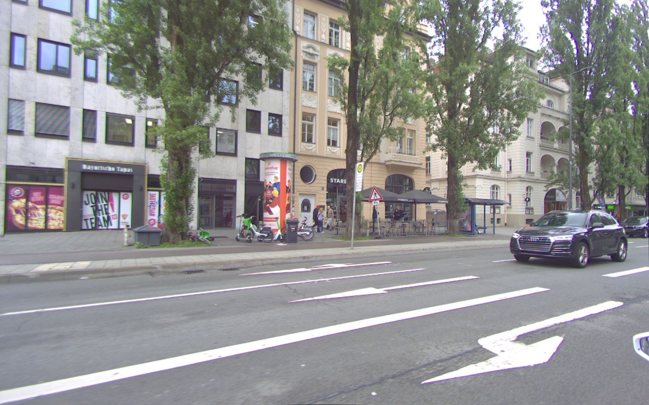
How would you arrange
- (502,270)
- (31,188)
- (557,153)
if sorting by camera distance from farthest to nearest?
1. (557,153)
2. (31,188)
3. (502,270)

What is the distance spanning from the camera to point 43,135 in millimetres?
17773

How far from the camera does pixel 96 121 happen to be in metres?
19.0

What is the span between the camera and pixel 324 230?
22.3 meters

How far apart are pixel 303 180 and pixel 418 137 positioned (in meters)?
12.1

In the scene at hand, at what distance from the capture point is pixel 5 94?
17024mm

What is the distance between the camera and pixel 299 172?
2972 cm

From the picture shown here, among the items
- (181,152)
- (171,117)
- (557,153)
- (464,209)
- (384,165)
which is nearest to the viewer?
(171,117)

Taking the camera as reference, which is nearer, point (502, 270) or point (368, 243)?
point (502, 270)

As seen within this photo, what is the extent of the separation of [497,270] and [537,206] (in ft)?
127

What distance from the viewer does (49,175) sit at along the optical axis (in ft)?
58.9

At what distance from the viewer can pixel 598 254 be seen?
1199 centimetres

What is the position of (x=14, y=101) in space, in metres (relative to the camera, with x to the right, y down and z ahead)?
(-16.22, -5.14, 17.24)

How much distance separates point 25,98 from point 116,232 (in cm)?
863

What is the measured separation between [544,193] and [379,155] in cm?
2566

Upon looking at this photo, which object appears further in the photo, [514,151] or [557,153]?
[557,153]

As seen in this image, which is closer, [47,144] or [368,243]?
[368,243]

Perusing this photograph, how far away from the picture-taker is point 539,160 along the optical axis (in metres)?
43.5

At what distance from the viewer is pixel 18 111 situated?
682 inches

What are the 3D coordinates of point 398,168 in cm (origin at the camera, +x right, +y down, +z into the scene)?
(656, -320, 3068)

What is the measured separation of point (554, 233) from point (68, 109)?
23355mm

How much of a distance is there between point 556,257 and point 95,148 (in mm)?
22741

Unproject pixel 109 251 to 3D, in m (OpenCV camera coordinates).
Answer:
(-7.10, 1.47, 10.83)
